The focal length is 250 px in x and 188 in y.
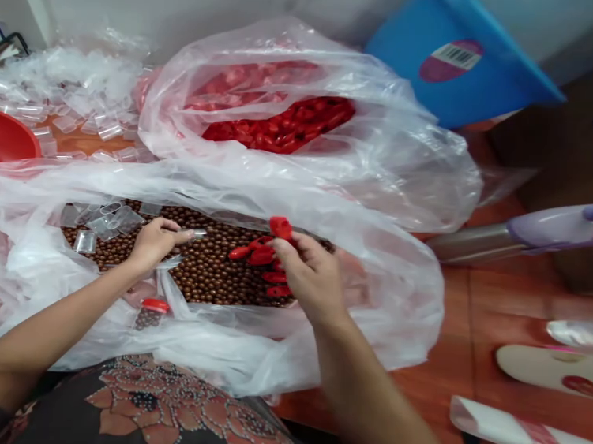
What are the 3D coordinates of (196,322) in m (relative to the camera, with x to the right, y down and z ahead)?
(-0.120, 0.188, 0.329)

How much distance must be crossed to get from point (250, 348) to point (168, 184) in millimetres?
331

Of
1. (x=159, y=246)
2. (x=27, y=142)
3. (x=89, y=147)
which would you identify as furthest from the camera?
(x=89, y=147)

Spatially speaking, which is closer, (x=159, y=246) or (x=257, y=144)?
(x=159, y=246)

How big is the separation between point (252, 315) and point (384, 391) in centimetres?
14.9

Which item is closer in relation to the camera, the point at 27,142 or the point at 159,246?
the point at 159,246

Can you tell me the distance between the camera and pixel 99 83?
475 millimetres

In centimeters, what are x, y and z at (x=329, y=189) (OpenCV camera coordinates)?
(4.2, -6.4, 47.1)

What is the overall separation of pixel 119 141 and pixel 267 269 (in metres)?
0.474

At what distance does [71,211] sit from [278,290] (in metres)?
0.395

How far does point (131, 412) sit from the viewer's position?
0.434ft

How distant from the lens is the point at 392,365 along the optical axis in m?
0.395

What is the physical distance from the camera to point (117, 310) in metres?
0.280

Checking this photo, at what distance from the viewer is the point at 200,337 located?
302 millimetres

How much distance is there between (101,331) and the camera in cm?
25.2

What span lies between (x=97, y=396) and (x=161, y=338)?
148 millimetres

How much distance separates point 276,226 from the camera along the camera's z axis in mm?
331

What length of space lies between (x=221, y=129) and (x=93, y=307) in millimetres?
484

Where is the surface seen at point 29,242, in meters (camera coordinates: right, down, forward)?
(-0.326, 0.027, 0.215)

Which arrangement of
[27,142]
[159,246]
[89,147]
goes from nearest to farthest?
1. [159,246]
2. [27,142]
3. [89,147]

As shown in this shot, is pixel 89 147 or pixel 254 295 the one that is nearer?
pixel 254 295

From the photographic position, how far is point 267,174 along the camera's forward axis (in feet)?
1.310

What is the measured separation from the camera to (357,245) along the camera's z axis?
38.9 centimetres
